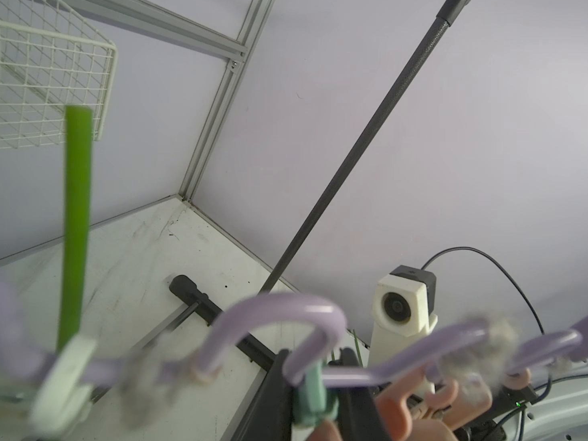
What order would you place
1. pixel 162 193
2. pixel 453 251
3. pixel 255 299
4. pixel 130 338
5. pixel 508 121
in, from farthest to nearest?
1. pixel 162 193
2. pixel 453 251
3. pixel 508 121
4. pixel 130 338
5. pixel 255 299

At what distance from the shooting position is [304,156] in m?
0.67

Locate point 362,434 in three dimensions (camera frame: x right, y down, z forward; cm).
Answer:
(1.6, 4.7, 6.3)

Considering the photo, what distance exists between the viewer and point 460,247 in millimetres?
597

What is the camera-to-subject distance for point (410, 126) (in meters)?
0.56

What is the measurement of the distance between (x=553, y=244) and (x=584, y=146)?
0.19 m

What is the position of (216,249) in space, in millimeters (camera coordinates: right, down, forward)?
(-191, 67, 700)

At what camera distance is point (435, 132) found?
0.54 metres

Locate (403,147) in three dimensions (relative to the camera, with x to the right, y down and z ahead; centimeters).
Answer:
(24.5, -15.3, 57.6)

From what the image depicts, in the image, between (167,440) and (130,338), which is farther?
(130,338)

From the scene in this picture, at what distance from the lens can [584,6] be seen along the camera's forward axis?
0.40 meters

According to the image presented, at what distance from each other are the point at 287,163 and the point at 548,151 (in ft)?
1.82

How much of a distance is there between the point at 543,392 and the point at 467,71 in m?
0.50

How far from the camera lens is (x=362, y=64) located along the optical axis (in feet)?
1.82

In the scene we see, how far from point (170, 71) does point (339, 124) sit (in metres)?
0.35

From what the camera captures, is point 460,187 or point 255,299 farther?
point 460,187

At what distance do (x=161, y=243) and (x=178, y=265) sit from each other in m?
0.07

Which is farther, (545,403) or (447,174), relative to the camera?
(447,174)

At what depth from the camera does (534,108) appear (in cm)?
47.0

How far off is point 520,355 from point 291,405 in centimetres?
6.6

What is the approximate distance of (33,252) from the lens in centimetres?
48.7

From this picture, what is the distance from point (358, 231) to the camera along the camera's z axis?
0.68m

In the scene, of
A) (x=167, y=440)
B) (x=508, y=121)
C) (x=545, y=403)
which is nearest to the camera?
(x=545, y=403)
